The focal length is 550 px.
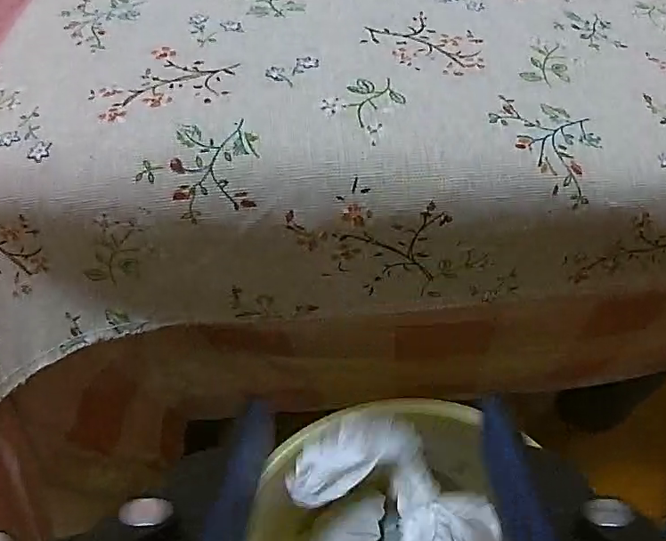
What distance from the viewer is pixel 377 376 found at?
355 millimetres

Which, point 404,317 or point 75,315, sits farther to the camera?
point 404,317

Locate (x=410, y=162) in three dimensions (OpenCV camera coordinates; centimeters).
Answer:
(2.7, -3.7, 18.6)

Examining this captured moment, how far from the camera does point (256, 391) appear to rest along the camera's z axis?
1.255 ft

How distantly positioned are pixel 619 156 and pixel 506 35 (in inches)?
3.44

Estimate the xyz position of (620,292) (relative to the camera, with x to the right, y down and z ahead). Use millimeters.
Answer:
(142, 11, 247)

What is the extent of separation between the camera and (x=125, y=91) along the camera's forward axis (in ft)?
0.65

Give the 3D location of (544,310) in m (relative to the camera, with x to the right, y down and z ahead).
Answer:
(0.112, 0.021, 0.276)

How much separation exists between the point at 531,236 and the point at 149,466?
31.5 centimetres

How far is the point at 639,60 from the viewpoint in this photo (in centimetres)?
23.8

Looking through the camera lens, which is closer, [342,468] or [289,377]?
[342,468]

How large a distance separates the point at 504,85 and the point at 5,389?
241 mm

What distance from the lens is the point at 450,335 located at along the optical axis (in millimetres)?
302

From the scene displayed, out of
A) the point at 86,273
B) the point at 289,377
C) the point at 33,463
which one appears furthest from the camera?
the point at 289,377

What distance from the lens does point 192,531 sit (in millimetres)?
75

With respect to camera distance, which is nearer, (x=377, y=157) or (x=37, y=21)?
(x=377, y=157)

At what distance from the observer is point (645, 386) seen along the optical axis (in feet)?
1.55

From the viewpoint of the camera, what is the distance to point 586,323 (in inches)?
11.86

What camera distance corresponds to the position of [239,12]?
0.776 ft

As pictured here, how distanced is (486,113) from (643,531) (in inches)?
6.60

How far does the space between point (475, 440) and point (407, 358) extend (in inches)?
2.78

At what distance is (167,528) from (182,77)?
0.18m

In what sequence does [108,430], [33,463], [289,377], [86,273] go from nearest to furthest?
[86,273], [33,463], [108,430], [289,377]
